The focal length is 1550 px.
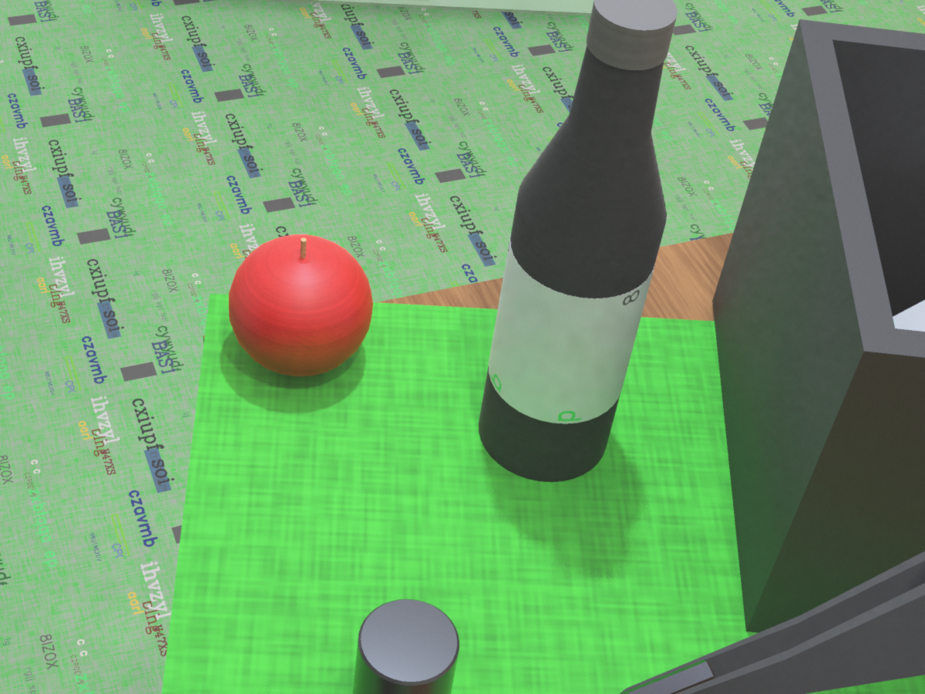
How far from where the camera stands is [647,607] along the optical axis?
2.137 feet

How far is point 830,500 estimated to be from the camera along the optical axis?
584 mm

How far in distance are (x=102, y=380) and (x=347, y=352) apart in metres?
1.291

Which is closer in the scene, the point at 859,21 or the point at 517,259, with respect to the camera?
the point at 517,259

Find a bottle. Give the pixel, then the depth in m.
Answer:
(581, 257), 0.596 m

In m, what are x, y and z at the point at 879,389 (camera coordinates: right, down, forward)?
(0.146, 0.015, 0.540)

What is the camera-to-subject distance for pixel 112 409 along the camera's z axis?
1.898m

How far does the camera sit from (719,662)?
1.427ft

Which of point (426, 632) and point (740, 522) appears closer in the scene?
point (426, 632)

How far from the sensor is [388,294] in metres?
2.090

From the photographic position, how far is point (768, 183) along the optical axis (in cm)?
69.1

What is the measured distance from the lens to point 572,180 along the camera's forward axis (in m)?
0.585

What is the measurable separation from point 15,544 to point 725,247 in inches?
45.62

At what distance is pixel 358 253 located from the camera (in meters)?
2.140

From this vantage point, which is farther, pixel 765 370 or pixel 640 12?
pixel 765 370

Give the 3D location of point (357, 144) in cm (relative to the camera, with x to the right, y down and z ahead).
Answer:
(-15.7, -30.2, 230.5)

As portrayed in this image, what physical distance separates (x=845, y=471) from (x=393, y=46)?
200.4cm

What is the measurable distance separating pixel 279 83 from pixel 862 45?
1.809 meters
